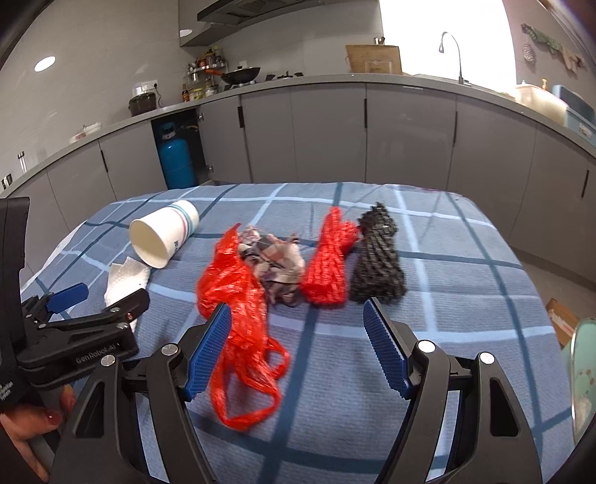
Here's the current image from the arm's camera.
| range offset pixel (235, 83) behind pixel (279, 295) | 119 cm |
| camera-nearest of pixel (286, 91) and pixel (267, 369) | pixel (267, 369) |
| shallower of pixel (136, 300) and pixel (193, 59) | pixel (136, 300) |
